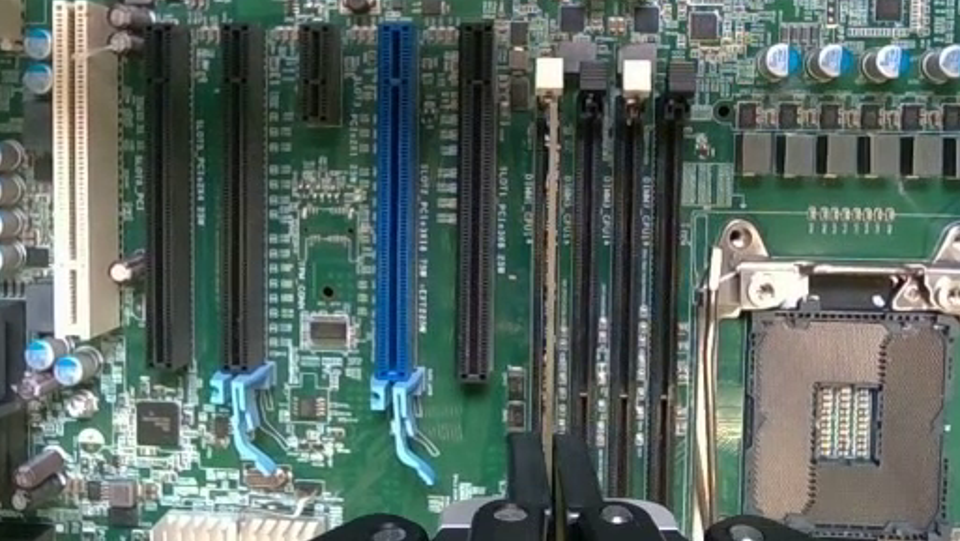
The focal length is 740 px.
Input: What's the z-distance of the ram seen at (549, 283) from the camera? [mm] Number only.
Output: 192
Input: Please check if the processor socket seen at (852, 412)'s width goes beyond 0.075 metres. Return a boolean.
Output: False
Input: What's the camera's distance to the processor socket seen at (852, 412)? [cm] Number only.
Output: 19.0
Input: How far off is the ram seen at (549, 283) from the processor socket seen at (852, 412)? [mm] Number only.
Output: 86
